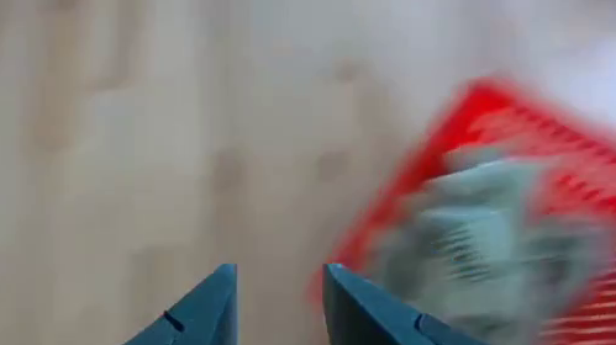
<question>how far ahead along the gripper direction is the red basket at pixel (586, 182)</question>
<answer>roughly 0.104 m</answer>
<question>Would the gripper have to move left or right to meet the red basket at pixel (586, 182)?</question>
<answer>right</answer>
